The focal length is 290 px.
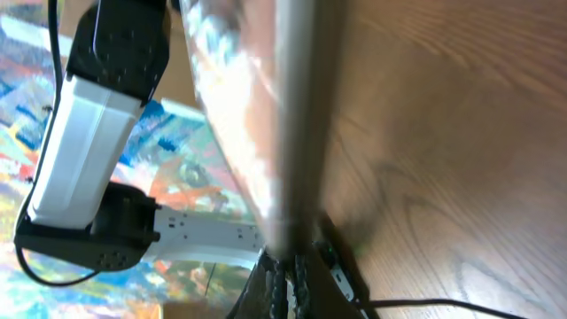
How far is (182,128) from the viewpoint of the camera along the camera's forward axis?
0.979 meters

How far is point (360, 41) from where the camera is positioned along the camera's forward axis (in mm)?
673

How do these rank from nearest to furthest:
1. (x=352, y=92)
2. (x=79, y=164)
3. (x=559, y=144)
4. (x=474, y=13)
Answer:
(x=79, y=164), (x=559, y=144), (x=474, y=13), (x=352, y=92)

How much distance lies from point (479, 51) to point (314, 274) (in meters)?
0.503

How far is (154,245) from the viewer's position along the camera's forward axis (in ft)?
1.180

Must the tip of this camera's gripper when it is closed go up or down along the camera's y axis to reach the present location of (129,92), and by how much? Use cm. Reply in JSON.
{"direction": "up", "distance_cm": 8.3}

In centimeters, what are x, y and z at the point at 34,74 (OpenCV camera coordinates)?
(-65.1, -22.1, 75.4)

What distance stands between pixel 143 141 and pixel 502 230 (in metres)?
0.969

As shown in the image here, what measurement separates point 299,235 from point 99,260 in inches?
13.02

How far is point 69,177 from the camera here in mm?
252

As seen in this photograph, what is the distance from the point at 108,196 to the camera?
0.346 metres

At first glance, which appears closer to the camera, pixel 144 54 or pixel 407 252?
pixel 144 54

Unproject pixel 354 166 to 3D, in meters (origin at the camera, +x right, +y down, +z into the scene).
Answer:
(0.152, 0.016, 0.592)

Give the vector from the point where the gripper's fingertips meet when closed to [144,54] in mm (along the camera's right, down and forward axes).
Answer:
(-94, -107, 102)

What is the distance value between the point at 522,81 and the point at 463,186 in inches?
6.12

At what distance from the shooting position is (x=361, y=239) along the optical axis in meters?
0.534

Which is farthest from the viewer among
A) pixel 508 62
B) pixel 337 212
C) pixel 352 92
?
pixel 352 92

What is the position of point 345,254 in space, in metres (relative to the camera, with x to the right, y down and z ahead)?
(0.125, 0.186, 0.554)

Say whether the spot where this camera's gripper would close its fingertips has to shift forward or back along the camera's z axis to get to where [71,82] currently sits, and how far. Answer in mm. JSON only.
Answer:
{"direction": "forward", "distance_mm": 102}

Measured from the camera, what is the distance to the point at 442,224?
1.366ft

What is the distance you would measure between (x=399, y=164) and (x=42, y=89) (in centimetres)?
92.0

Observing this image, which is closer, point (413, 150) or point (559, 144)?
point (559, 144)

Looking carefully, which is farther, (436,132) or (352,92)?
(352,92)

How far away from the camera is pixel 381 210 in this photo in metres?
0.512

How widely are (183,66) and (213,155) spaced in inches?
13.24

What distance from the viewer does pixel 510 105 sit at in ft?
1.249

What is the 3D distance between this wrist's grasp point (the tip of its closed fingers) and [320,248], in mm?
489
